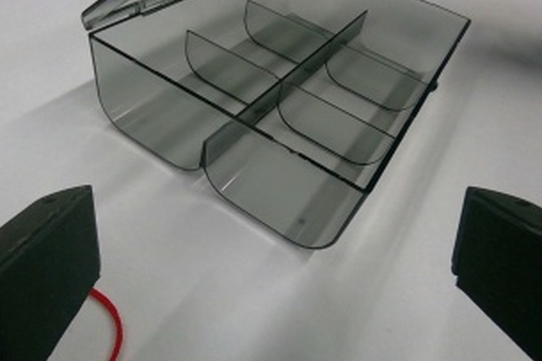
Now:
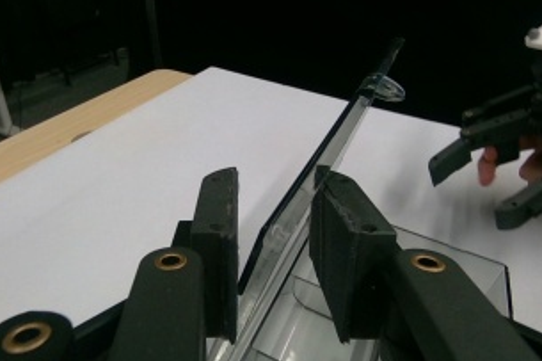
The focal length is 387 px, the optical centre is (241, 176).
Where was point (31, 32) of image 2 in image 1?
out of view
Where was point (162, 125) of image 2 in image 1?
out of view
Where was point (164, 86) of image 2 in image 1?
out of view
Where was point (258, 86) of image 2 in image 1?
out of view
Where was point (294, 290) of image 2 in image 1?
[249, 34]
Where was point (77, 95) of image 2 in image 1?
out of view
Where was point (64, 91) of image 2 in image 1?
out of view
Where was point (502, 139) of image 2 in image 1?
out of view
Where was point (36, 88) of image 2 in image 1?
out of view
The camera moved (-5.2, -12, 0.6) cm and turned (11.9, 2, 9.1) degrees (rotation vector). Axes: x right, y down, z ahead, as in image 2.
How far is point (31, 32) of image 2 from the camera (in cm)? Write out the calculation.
Same point in image 1: out of view, so can't triangulate
Estimated depth ≈ 198.2 cm
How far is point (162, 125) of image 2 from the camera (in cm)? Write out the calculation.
Same point in image 1: out of view, so can't triangulate
Estimated depth ≈ 45.8 cm
